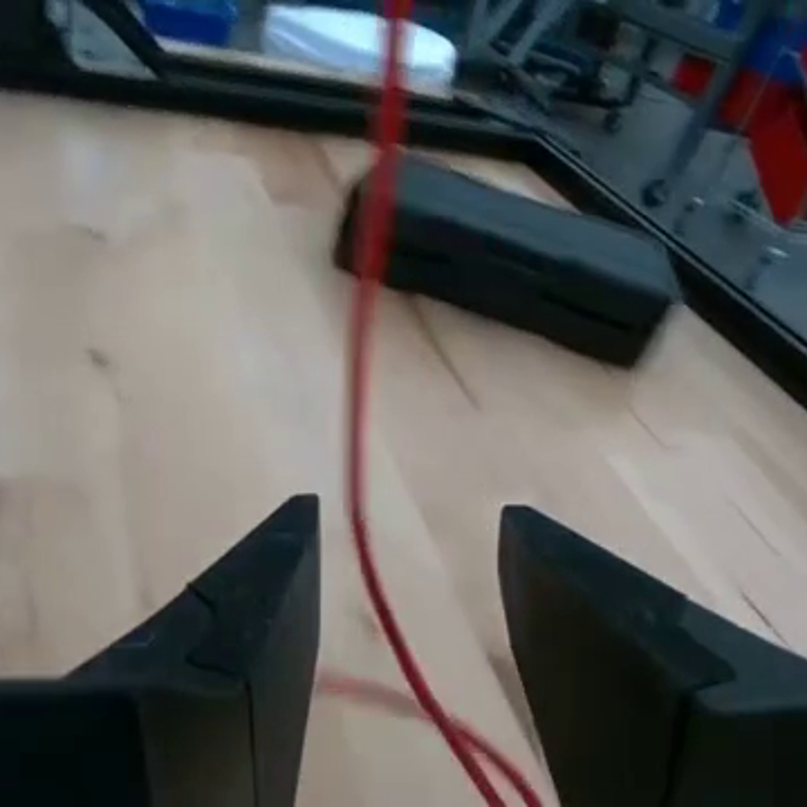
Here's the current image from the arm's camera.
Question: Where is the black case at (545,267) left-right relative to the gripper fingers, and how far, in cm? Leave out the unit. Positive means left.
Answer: -7.7

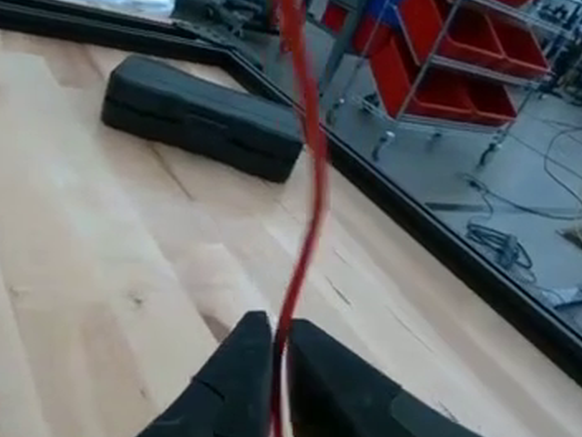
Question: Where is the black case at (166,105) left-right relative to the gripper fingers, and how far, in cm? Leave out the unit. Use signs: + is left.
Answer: 5.9

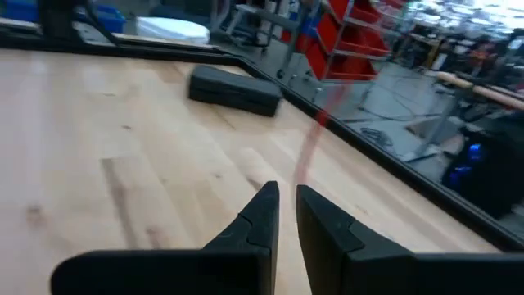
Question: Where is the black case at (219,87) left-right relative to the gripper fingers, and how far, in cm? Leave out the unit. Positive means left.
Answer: 8.3

